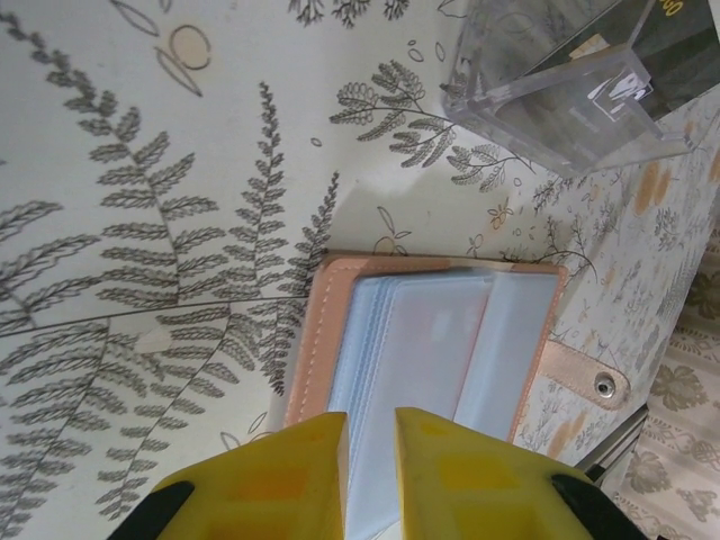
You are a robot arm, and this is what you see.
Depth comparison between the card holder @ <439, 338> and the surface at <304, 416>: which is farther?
The card holder @ <439, 338>
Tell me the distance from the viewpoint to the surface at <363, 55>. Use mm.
106 mm
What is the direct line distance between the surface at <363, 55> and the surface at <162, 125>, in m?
0.052 m
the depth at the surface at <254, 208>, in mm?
98 mm
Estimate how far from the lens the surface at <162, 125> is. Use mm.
80 mm
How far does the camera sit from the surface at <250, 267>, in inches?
4.0 in
